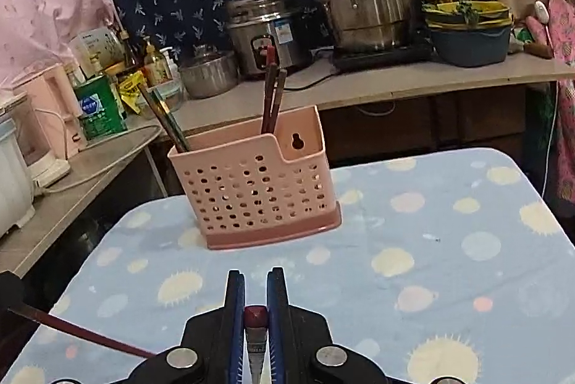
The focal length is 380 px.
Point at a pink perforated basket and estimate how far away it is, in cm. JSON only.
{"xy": [256, 187], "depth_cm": 46.0}
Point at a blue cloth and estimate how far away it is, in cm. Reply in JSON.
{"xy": [173, 0], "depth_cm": 133.3}
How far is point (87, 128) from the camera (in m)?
1.005
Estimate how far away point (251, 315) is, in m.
0.111
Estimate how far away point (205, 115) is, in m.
0.983
